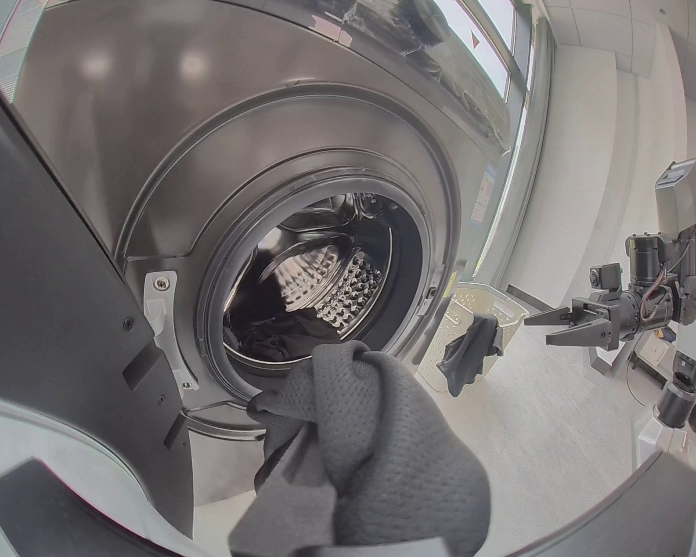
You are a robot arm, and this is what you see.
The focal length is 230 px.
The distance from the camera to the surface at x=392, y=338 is 37.6 cm.
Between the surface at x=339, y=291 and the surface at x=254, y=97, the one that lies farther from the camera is the surface at x=339, y=291.
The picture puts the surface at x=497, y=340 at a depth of 59.3 cm.
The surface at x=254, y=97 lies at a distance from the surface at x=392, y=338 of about 36.5 cm.
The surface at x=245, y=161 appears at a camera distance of 13.8 cm.
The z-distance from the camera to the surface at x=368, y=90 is 15.6 cm.
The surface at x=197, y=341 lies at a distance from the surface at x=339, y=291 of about 47.3 cm.
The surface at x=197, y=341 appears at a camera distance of 17.0 cm.
